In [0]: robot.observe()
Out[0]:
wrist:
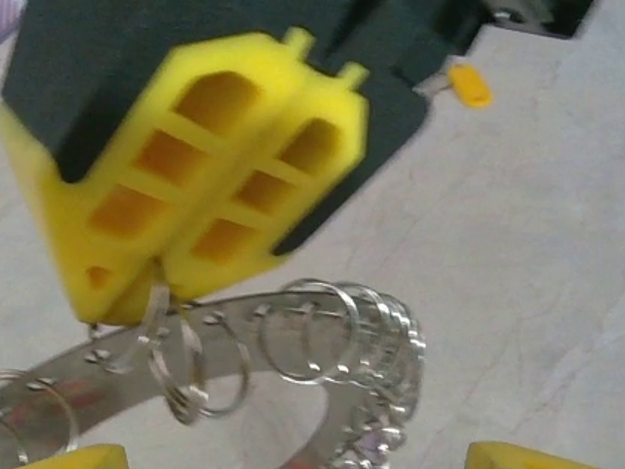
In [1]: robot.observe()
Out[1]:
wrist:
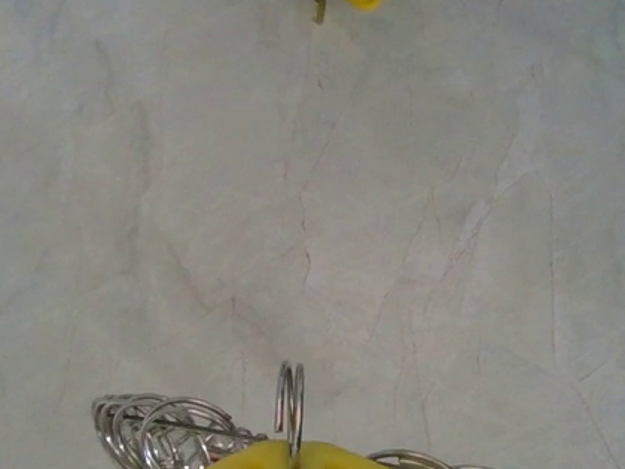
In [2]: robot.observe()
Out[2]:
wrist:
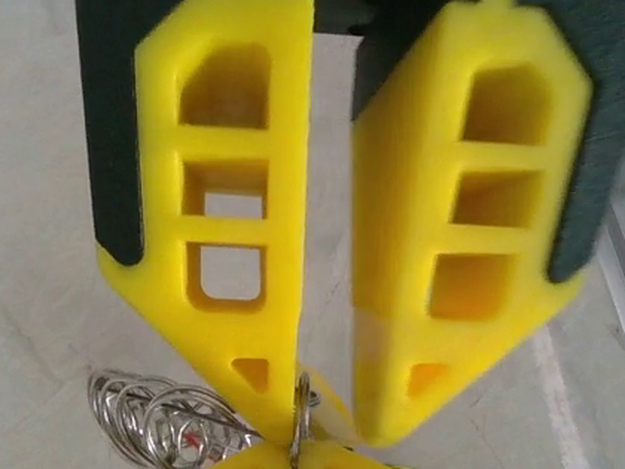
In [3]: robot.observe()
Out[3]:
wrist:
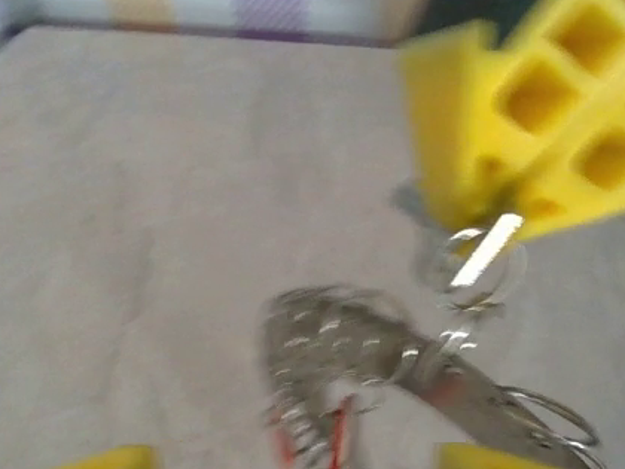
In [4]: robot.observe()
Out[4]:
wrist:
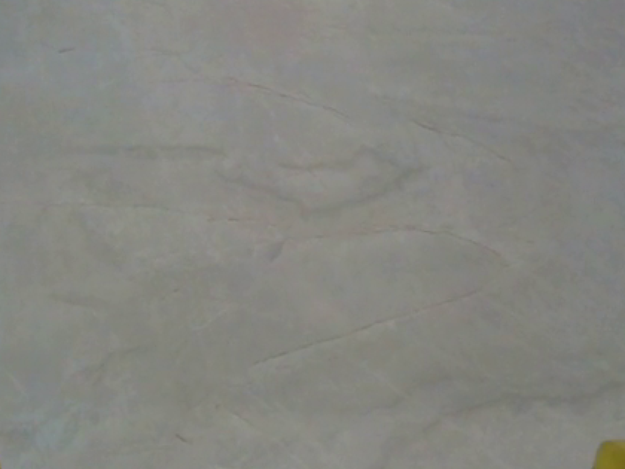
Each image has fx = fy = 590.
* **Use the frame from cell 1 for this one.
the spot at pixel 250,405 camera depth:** 33cm.
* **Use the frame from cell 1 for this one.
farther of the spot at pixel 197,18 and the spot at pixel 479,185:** The spot at pixel 197,18.
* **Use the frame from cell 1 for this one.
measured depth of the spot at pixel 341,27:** 46cm.
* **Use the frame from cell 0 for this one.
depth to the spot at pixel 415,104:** 10cm.
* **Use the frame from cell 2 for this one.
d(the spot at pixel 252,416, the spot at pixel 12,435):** 27cm.
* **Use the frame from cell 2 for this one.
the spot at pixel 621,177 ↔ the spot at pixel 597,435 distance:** 15cm.
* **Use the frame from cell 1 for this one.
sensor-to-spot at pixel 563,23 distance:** 41cm.
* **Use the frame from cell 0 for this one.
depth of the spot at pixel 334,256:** 35cm.
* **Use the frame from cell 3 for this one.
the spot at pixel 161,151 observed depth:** 54cm.
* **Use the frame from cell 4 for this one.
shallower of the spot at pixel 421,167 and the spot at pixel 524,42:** The spot at pixel 421,167.
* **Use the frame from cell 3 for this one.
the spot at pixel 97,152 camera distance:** 54cm.
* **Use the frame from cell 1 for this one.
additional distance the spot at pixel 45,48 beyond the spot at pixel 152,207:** 12cm.
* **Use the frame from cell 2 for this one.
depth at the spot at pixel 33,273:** 34cm.
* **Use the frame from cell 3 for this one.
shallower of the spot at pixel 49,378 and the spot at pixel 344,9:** The spot at pixel 49,378.
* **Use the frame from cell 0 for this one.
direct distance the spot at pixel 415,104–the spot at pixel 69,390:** 8cm.
